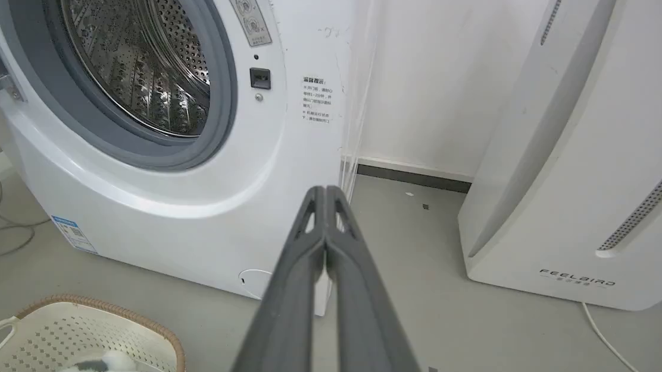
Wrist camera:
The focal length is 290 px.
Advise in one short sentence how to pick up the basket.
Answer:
Grip it firmly by its rim or handle and keep it level so that nothing inside falls out.
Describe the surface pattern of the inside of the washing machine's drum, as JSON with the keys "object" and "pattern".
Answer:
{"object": "washing machine drum", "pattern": "many small holes in shiny metal"}
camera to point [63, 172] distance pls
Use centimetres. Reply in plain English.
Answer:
Roughly 47.4cm from the viewpoint.
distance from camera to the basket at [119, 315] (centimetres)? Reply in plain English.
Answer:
43.6cm.
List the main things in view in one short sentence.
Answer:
A front-loading washing machine, a laundry basket, a white appliance with a cord, and the gripper's dark fingers are in view.
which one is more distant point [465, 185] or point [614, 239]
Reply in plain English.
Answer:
Point [465, 185] is the farther one.
